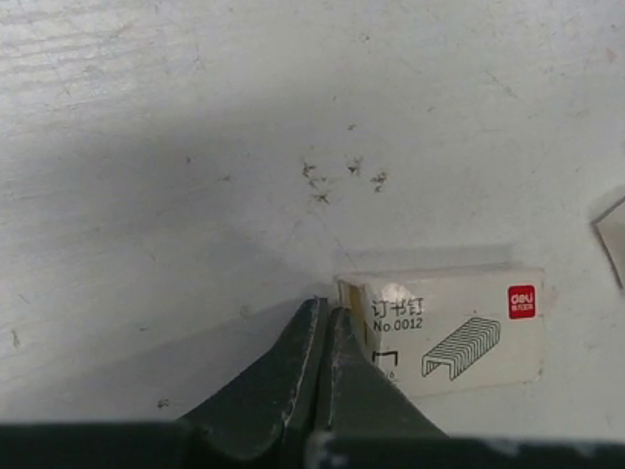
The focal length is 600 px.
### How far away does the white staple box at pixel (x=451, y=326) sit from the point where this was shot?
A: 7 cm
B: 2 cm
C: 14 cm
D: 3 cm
C

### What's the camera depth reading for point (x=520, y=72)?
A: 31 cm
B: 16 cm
B

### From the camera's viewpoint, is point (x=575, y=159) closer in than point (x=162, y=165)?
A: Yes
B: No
B

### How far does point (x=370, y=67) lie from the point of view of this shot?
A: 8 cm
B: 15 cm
B

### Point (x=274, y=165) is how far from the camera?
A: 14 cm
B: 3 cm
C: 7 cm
A

